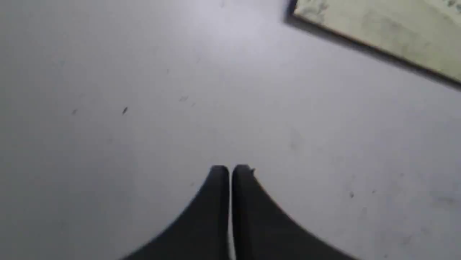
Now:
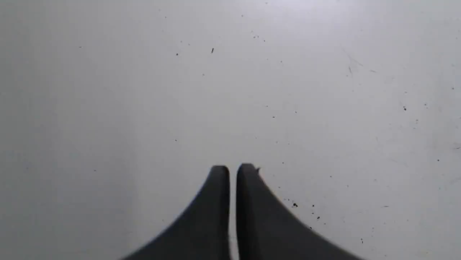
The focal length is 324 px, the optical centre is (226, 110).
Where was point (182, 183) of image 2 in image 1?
out of view
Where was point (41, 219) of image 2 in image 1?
out of view
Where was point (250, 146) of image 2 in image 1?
hidden
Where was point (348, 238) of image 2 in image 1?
out of view
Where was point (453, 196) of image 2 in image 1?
out of view
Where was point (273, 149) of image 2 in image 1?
hidden
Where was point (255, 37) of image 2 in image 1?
[180, 102]
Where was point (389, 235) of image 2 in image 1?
out of view
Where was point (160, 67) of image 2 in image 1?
[45, 131]
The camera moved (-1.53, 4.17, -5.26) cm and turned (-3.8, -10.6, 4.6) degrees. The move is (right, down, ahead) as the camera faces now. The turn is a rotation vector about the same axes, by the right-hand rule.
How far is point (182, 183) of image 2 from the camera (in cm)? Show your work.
Same point in image 1: out of view, so can't triangulate
Depth ~ 26.0 cm
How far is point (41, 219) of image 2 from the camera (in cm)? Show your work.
Same point in image 1: out of view, so can't triangulate
Depth ~ 25.8 cm
